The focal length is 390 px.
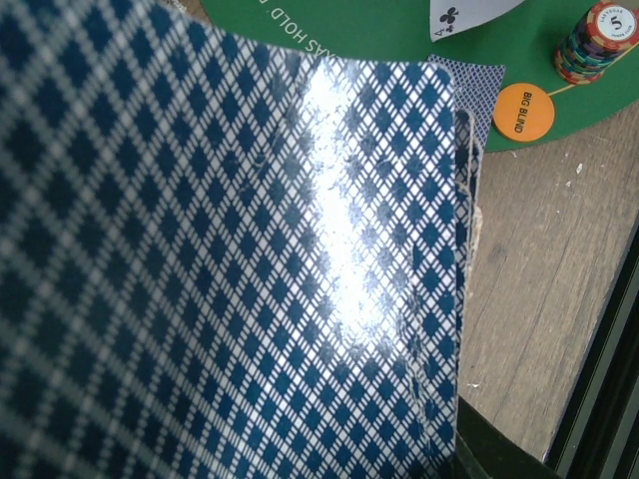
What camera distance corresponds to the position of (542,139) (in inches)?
12.10

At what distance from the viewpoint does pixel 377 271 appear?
0.176ft

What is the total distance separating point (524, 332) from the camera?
11.58 inches

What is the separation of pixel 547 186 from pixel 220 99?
322mm

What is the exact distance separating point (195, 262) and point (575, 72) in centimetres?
36.0

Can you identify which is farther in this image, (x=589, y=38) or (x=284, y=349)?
(x=589, y=38)

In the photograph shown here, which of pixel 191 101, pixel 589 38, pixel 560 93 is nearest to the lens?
pixel 191 101

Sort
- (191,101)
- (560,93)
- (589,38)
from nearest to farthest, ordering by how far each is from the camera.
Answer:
(191,101) → (589,38) → (560,93)

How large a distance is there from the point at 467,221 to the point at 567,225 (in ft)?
0.99

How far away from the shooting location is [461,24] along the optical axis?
12.37 inches

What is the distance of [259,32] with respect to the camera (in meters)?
0.33

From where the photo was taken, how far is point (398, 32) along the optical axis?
323mm

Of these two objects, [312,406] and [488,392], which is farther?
[488,392]

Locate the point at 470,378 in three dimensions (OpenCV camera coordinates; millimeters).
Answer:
(110, 102, 291)

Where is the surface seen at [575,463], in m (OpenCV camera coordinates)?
(0.184, 0.161, 0.283)

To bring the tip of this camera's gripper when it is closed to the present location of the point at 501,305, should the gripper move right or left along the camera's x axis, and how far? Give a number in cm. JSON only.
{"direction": "right", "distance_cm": 13.5}

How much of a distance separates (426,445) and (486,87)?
0.32 meters

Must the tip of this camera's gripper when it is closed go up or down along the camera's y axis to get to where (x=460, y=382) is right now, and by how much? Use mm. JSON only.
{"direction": "down", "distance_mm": 70}

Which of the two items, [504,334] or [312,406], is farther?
[504,334]

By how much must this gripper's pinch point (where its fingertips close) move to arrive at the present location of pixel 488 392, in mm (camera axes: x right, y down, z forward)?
(123, 77, 195)

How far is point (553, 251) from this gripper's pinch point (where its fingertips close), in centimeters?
27.3

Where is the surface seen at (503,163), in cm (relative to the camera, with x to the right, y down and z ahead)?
(14.3, -6.4, 31.0)

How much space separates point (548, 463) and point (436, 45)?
33.5 centimetres

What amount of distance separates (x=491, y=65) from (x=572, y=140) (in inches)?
3.49

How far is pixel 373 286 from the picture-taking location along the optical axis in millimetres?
54

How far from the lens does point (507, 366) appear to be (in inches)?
11.48

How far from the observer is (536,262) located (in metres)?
0.30
